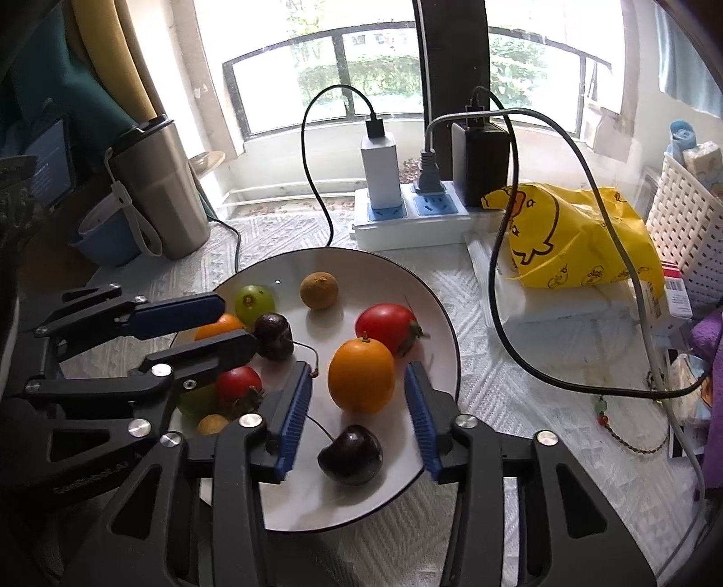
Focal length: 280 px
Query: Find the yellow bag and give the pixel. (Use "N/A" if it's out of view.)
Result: 574,235
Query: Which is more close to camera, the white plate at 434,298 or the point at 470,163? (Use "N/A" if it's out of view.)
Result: white plate at 434,298
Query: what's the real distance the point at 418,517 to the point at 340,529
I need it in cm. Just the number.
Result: 3.8
